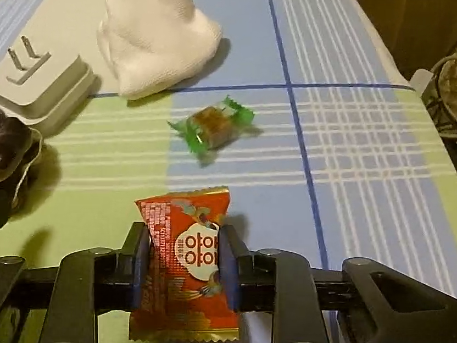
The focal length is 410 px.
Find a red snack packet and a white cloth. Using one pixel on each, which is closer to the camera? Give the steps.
Red snack packet: pixel (182, 297), depth ≈ 13.3 cm
White cloth: pixel (155, 39), depth ≈ 26.4 cm
Comparison: 13.3 < 26.4
Answer: red snack packet
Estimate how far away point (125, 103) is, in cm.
26.5
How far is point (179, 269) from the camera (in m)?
0.136
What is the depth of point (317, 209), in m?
0.197
